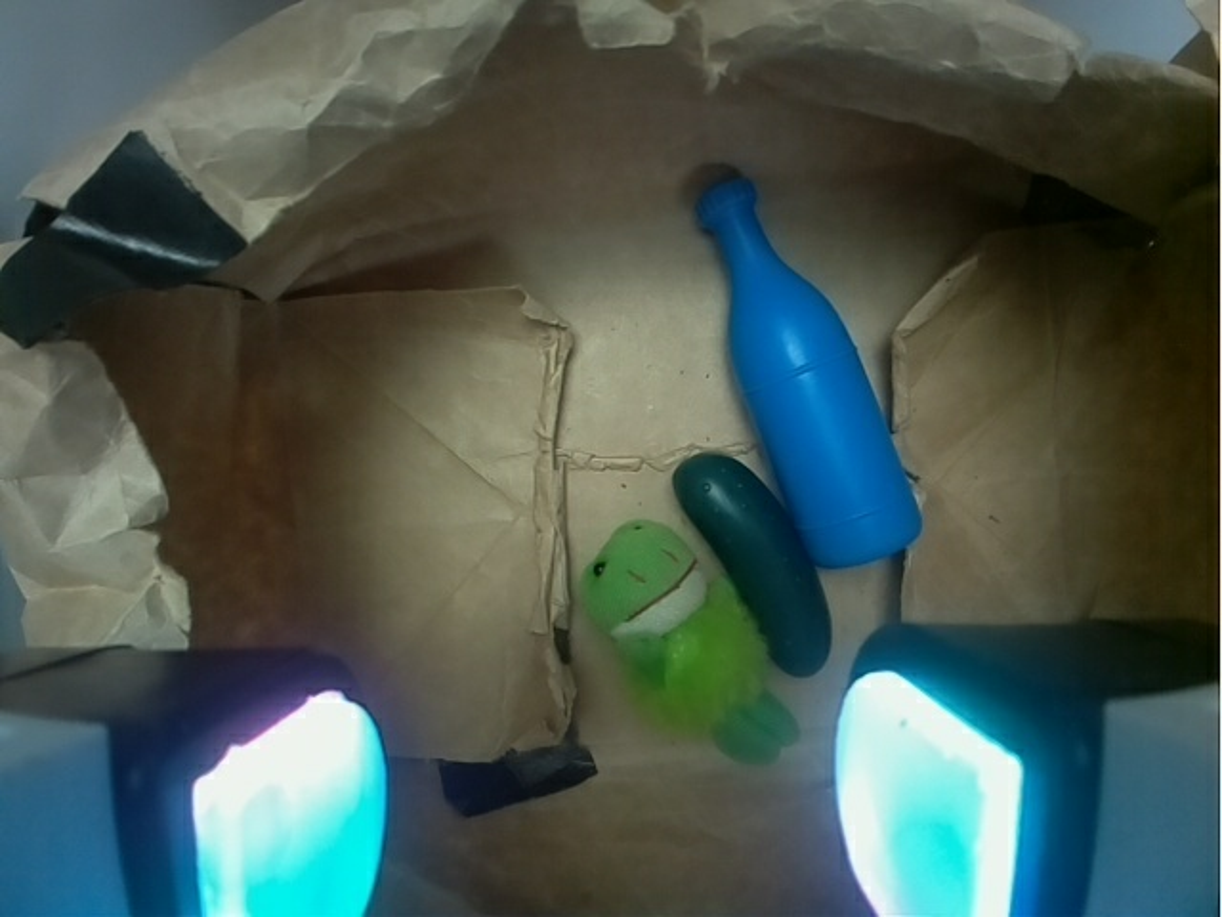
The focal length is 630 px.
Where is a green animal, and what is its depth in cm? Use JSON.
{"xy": [694, 650], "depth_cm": 16.7}
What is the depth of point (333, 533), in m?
0.204
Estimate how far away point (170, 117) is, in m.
0.091
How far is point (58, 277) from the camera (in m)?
0.088
